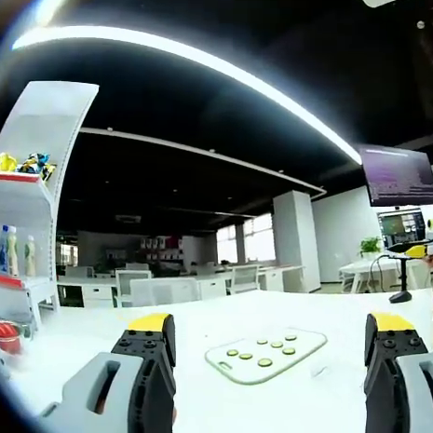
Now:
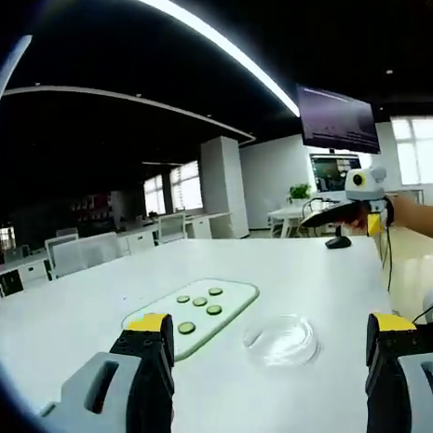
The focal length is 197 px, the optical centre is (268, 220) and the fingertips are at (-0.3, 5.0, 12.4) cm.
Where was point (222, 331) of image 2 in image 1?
[293, 366]
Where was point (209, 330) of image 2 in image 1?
[283, 365]
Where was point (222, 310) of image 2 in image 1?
[295, 352]
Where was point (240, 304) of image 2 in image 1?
[311, 348]
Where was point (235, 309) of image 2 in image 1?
[306, 351]
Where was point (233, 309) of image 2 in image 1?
[304, 351]
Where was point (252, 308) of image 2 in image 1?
[321, 352]
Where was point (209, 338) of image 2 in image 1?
[282, 371]
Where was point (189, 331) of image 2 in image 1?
[266, 364]
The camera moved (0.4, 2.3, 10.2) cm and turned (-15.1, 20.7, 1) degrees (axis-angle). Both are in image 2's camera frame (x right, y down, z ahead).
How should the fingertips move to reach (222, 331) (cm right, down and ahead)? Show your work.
Match in image 1: (293, 366)
Lens distortion: too large to triangulate
Estimated depth ≈ 28.5 cm
Right of the camera ≈ -7.7 cm
Down from the camera ≈ 18.4 cm
Offset = (right, down, depth) - fingertips = (-7.7, 18.4, 28.5) - (-0.3, 5.0, 12.4) = (-7.4, 13.4, 16.1) cm
Between the fingers? no
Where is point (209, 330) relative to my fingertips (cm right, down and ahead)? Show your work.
Match in image 1: (283, 365)
Lens distortion: too large to triangulate
Estimated depth ≈ 27.9 cm
Right of the camera ≈ -9.6 cm
Down from the camera ≈ 18.1 cm
Offset = (right, down, depth) - fingertips = (-9.6, 18.1, 27.9) - (-0.3, 5.0, 12.4) = (-9.3, 13.1, 15.5) cm
Between the fingers? no
